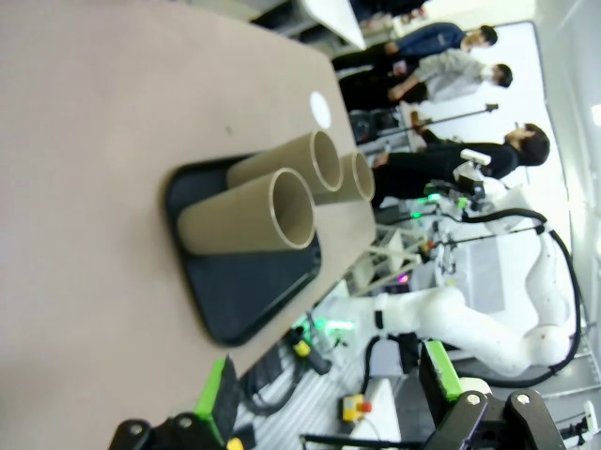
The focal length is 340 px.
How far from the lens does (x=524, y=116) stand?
3.04 m

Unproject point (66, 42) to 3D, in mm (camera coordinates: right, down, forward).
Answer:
(-276, -222, 289)

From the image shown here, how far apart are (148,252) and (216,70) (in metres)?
0.33

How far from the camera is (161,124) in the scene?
41.5 centimetres

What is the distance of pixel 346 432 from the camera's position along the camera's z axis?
0.99m

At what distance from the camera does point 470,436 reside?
7.5 centimetres

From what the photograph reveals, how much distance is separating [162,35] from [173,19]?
0.05m

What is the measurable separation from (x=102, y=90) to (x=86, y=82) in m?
0.02

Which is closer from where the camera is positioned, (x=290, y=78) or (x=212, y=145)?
(x=212, y=145)

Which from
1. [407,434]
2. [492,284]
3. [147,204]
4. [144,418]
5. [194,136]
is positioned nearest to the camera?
[144,418]

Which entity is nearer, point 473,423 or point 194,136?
point 473,423

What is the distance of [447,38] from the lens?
1886 millimetres

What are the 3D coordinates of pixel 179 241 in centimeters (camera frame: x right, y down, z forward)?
(-15.3, 1.3, 41.4)

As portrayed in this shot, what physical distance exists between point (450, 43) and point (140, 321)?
7.819 feet

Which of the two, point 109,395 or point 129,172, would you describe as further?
point 129,172

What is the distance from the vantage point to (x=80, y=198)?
1.008 feet

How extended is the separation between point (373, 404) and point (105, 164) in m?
1.07

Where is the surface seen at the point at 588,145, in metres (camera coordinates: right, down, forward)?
(3.204, -0.949, 2.738)

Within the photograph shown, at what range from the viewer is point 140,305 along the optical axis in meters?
0.35

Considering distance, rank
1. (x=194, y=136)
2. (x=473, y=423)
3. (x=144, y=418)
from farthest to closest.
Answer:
(x=194, y=136)
(x=144, y=418)
(x=473, y=423)

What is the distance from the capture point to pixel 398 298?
0.91m

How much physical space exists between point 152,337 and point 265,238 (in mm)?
179

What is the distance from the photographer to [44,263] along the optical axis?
26.3 cm
